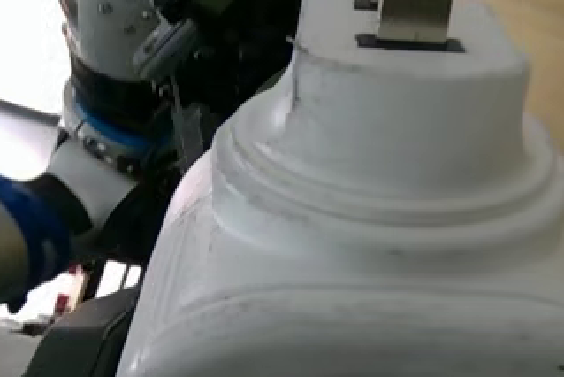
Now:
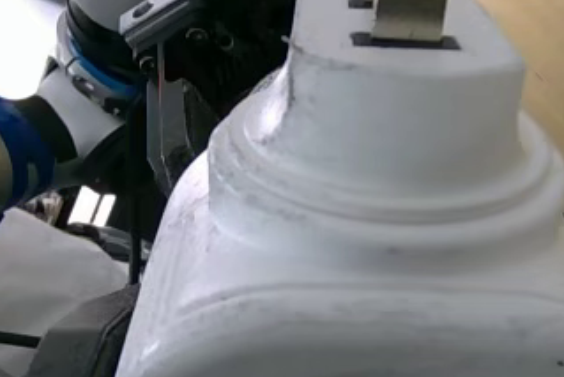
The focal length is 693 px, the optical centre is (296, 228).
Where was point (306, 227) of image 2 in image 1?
moved
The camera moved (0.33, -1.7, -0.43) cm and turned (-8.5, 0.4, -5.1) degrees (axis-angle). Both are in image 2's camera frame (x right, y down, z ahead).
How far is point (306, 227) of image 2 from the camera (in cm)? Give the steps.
In image 1: it moved, so can't triangulate
Depth by eye ~ 6.4 cm
